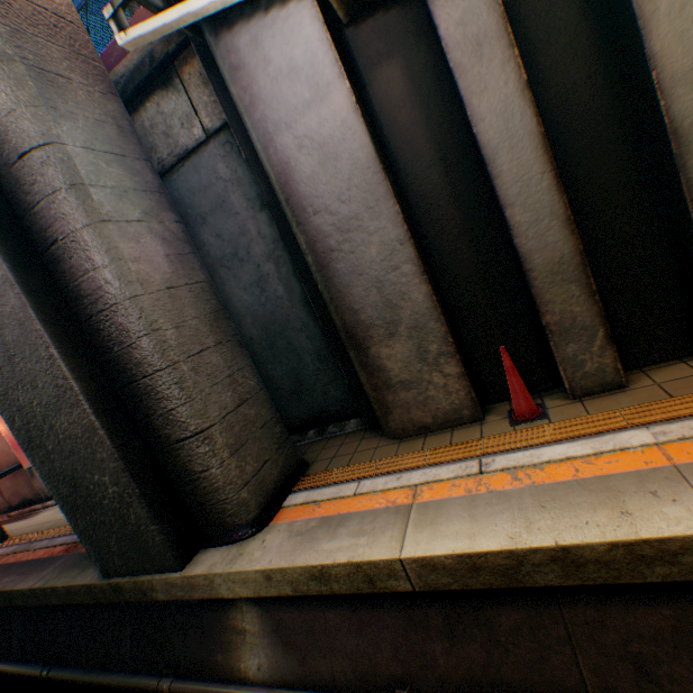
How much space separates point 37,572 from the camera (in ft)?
18.9

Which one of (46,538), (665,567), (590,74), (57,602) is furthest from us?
(46,538)

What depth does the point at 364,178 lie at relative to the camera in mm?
3906

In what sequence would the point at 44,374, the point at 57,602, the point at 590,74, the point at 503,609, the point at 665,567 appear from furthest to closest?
the point at 57,602 → the point at 44,374 → the point at 590,74 → the point at 503,609 → the point at 665,567

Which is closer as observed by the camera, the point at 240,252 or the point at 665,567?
the point at 665,567

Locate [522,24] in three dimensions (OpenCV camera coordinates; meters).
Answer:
(1.66, -3.02, 3.39)

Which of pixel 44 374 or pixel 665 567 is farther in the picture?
pixel 44 374

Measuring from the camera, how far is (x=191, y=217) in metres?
5.76

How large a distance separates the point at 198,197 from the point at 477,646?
250 inches

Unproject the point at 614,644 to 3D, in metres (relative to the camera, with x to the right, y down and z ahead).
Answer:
(1.75, 1.94, 2.34)

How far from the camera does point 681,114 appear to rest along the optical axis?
2962 millimetres

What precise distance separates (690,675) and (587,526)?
933mm

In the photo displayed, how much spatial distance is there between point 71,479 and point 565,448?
529 cm

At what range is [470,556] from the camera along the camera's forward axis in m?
2.62

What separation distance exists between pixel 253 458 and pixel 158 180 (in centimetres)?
367

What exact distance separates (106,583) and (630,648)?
5.48 meters

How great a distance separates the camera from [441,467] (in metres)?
3.71

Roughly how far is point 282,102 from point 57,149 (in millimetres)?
2288

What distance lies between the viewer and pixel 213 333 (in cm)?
448

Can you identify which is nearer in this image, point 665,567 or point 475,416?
point 665,567

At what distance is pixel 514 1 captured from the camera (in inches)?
132

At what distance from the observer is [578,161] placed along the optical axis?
11.6 ft

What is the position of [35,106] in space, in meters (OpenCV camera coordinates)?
(-2.98, -2.30, 3.45)
